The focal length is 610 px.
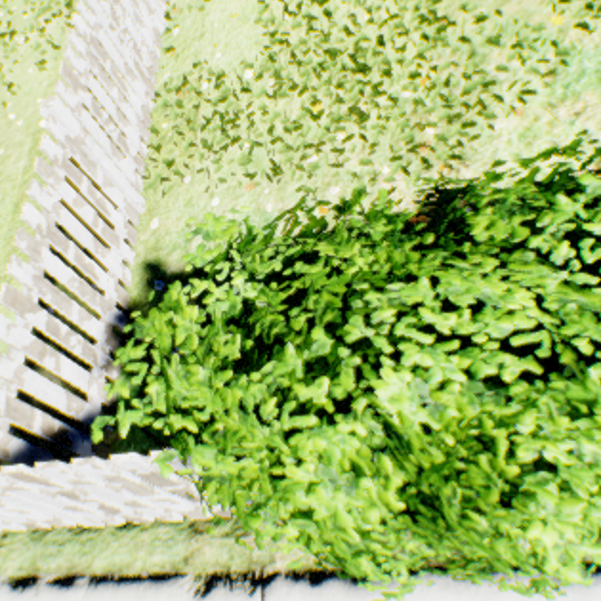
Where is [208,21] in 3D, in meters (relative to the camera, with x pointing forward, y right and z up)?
(6.10, -0.97, 2.94)

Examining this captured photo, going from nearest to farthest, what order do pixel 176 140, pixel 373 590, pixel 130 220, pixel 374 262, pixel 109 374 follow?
pixel 374 262, pixel 373 590, pixel 109 374, pixel 130 220, pixel 176 140

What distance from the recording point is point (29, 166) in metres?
5.90

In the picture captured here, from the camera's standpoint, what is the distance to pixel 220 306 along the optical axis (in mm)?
2322

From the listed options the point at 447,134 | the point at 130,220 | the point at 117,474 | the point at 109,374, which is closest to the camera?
the point at 117,474

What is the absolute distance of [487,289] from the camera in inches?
79.6

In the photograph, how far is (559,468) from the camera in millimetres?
1652

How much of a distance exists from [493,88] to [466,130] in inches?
16.4

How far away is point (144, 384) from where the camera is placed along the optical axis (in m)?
4.27

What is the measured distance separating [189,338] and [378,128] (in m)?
3.18

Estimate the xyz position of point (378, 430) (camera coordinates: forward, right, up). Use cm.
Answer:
(180, 21, -36)

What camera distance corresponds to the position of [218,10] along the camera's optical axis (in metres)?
6.14

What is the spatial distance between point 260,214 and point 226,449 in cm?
292

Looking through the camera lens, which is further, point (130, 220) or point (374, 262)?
point (130, 220)

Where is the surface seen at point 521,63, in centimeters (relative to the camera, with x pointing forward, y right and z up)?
(456, 159, 175)

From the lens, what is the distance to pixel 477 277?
2.01 meters

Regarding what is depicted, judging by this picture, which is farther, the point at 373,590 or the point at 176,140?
the point at 176,140

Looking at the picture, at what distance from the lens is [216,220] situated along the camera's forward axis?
2507 millimetres

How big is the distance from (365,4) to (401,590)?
4689 mm

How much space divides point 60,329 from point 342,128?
8.63 ft

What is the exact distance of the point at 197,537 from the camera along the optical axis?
358 cm

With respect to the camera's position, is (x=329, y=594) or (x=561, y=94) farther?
(x=561, y=94)

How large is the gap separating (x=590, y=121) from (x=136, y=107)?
11.7ft
